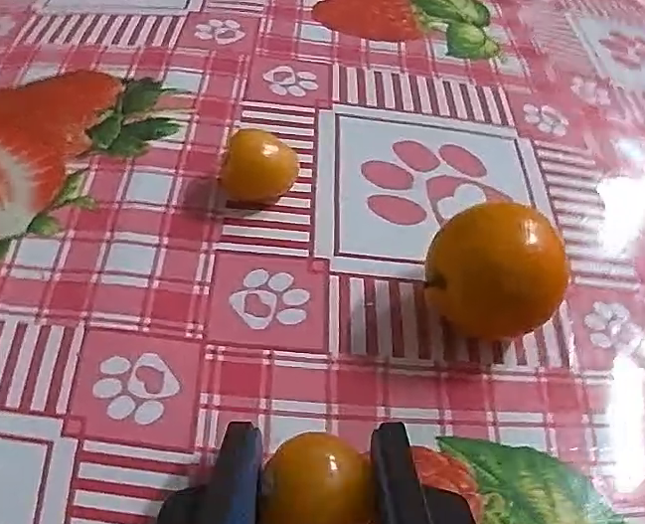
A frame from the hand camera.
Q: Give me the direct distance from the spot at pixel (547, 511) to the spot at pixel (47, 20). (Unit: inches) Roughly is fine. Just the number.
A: 10
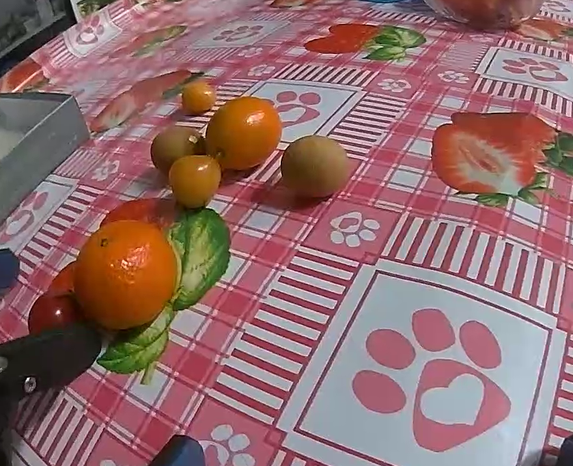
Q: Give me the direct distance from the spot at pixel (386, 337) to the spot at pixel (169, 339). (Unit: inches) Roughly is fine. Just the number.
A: 3
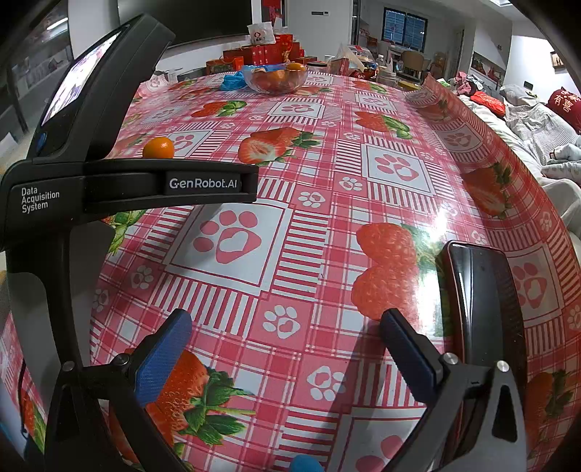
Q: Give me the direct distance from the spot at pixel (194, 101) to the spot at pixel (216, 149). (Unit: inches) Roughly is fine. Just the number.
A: 10
